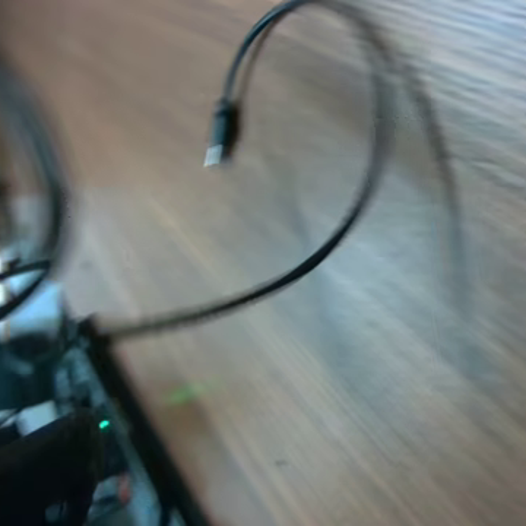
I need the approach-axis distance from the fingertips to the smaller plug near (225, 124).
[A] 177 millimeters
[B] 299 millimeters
A
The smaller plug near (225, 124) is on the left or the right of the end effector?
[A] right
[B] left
B
